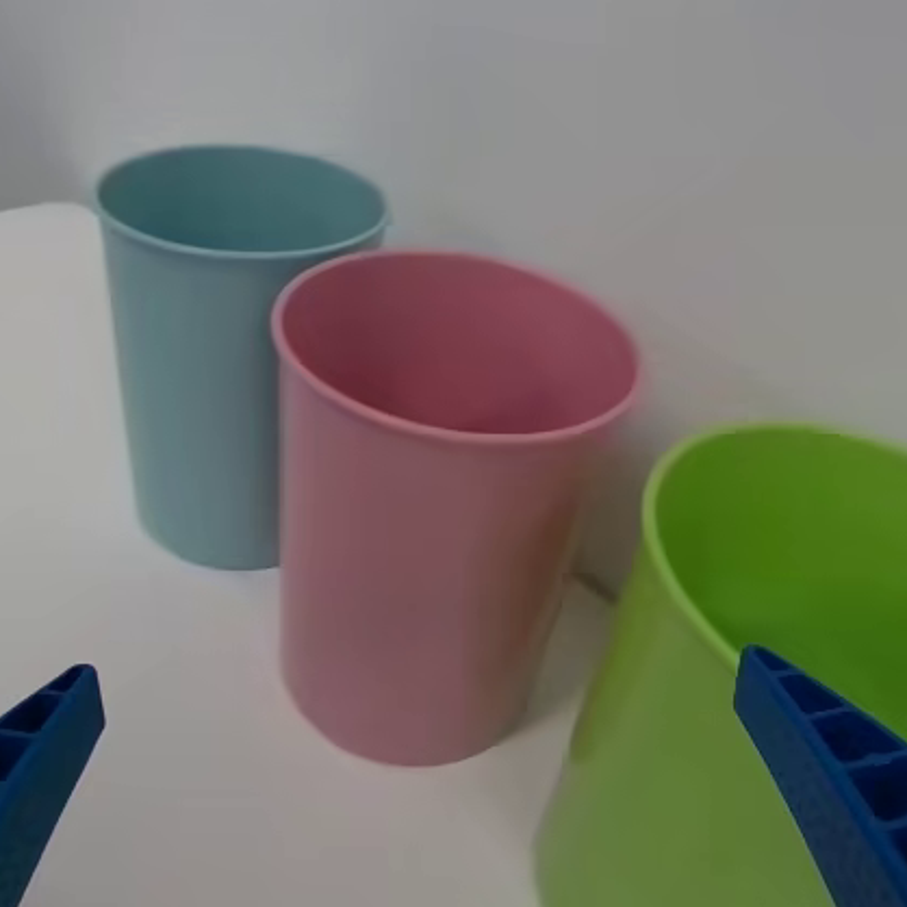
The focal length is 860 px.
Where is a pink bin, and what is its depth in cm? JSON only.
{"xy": [435, 543], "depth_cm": 34.9}
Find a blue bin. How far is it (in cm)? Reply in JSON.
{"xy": [226, 369], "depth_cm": 45.7}
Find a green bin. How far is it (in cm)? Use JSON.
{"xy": [708, 869], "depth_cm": 28.4}
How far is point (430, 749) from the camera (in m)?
0.441
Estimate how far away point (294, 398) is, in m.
0.356
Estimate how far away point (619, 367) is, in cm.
39.8
